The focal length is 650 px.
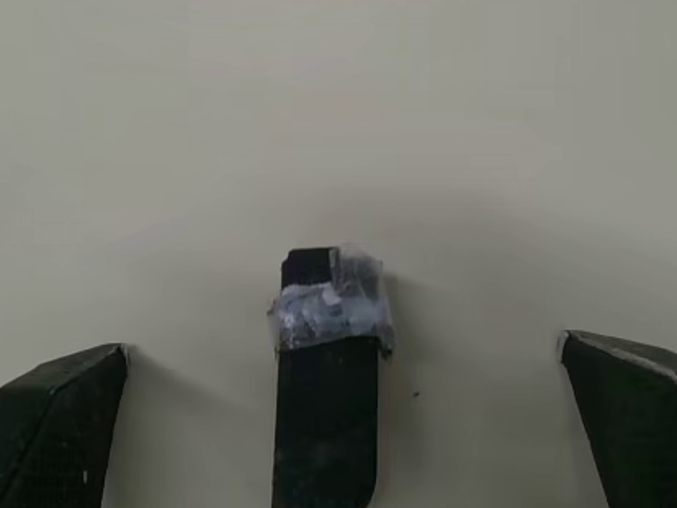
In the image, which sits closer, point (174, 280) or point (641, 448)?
point (641, 448)

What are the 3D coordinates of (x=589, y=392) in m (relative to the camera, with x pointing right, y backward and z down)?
(0.035, -0.093, 0.020)

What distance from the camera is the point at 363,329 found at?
9.5 cm

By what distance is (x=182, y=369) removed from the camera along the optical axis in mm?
108

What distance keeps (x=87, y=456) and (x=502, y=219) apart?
80mm

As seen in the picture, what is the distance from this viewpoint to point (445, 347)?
0.362 ft

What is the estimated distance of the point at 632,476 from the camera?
8.3cm

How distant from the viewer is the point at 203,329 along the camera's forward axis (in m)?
0.111

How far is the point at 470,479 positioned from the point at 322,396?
29 millimetres

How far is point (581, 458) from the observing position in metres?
0.104

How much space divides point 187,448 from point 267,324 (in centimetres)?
2.5

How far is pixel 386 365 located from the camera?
0.357ft

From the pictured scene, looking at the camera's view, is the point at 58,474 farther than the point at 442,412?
No

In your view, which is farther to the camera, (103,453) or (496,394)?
(496,394)

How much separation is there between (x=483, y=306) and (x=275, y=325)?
0.037 m

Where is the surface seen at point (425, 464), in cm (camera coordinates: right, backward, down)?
(1.4, -10.3, 3.4)

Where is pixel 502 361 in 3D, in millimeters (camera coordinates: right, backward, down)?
(27, -110, 18)

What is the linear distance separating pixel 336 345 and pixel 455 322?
0.027 meters

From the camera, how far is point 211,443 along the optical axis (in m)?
0.104

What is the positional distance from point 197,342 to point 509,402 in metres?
0.053

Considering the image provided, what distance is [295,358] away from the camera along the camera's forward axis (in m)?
0.094
